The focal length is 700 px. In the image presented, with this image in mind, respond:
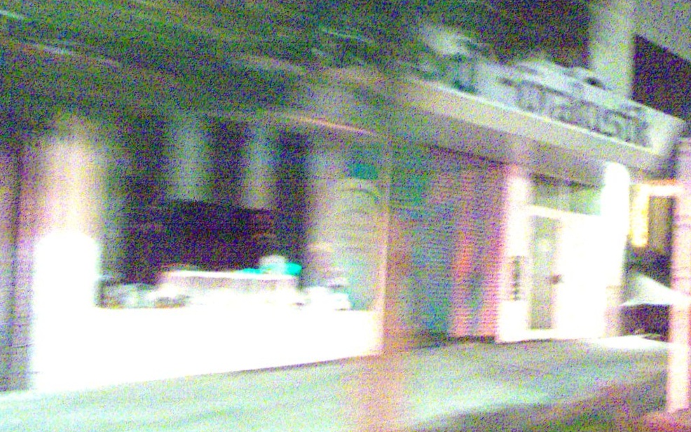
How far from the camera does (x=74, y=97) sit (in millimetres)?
1762

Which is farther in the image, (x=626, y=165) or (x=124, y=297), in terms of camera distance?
(x=626, y=165)

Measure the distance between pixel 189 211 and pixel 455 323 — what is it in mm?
5397

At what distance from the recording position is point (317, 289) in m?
9.01

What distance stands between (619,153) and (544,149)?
1240 millimetres

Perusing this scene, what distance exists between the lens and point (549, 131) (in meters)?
9.13

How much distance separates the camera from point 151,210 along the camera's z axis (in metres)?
8.18

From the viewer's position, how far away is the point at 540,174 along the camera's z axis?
11598 mm

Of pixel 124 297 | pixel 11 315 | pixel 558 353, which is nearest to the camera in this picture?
pixel 11 315

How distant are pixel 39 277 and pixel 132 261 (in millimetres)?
1469

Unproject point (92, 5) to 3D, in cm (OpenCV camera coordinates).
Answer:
(-54, -43, 155)

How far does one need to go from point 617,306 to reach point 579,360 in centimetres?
417

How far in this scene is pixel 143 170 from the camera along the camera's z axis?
8132 mm

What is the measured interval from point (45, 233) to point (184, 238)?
1.71m

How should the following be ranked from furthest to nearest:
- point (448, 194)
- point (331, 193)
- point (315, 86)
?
point (448, 194) > point (331, 193) > point (315, 86)

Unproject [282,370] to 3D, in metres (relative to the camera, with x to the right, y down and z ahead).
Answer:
(-0.69, 1.67, 7.76)

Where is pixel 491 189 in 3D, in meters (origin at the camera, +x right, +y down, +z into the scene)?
(2.42, -0.41, 11.37)

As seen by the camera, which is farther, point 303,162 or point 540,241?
point 540,241

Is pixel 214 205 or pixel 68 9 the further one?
pixel 214 205

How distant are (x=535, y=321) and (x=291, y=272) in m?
4.48

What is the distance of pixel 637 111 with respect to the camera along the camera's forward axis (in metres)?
10.3

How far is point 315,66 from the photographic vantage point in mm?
2951

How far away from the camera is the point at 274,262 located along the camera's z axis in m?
8.77
